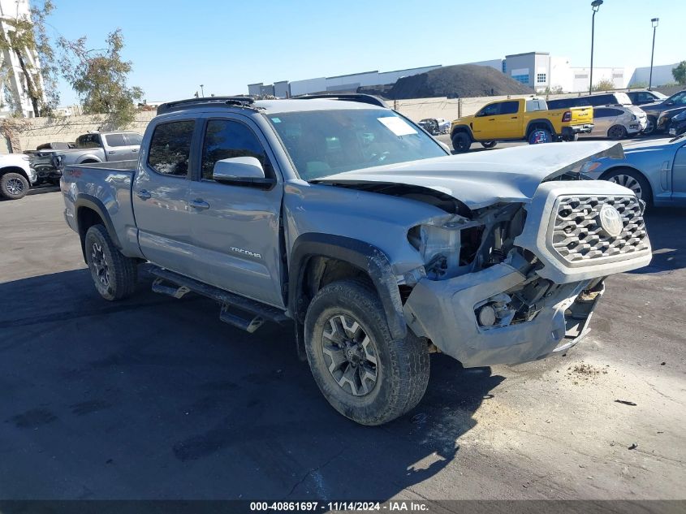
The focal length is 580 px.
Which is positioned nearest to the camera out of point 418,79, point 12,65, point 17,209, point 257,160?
point 257,160

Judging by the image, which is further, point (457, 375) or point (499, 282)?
point (457, 375)

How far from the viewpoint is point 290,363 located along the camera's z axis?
4.73 metres

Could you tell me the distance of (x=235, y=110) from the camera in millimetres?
4582

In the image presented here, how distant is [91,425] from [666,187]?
7932 millimetres

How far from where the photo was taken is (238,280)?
14.9ft

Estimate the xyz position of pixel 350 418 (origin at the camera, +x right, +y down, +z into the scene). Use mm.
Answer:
(47, 1034, 3703)

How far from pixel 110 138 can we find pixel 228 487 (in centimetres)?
1917

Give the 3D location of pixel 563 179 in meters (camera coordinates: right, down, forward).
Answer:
(1.54, -0.54, 4.04)

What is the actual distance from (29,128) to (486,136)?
71.4 feet

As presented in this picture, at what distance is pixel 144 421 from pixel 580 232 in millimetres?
3045

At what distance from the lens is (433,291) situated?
3068mm

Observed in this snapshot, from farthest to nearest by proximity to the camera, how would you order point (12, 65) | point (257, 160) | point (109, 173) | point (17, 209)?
point (12, 65)
point (17, 209)
point (109, 173)
point (257, 160)

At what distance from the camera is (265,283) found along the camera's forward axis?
14.0 feet

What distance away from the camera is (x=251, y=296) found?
4523 mm

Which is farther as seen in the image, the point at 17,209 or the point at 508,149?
the point at 17,209

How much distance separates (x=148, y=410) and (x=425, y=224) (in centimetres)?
239

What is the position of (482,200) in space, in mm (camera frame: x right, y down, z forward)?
(739, -297, 3062)

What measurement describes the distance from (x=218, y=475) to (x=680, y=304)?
4490mm

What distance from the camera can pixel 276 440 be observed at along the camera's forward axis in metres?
3.62

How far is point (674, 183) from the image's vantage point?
8.16 metres

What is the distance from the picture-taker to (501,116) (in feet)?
77.2

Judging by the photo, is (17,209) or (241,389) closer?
(241,389)
